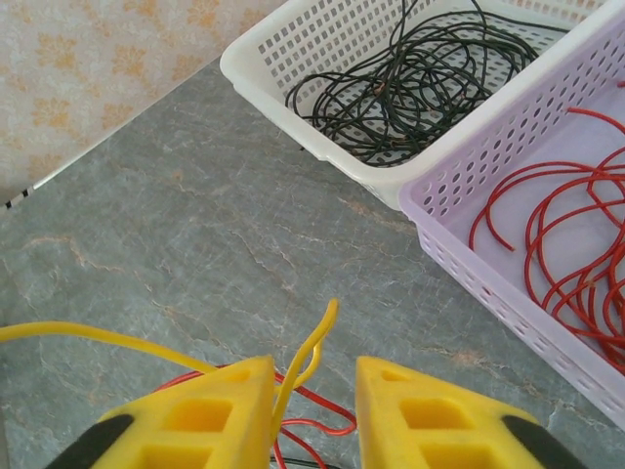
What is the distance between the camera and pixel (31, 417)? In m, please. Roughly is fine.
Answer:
0.36 meters
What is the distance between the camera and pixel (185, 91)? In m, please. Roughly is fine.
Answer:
0.56 meters
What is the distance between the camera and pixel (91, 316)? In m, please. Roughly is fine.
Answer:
0.40 meters
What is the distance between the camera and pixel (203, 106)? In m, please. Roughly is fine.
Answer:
0.53 meters
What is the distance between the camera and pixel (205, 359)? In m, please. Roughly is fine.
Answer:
0.34 meters
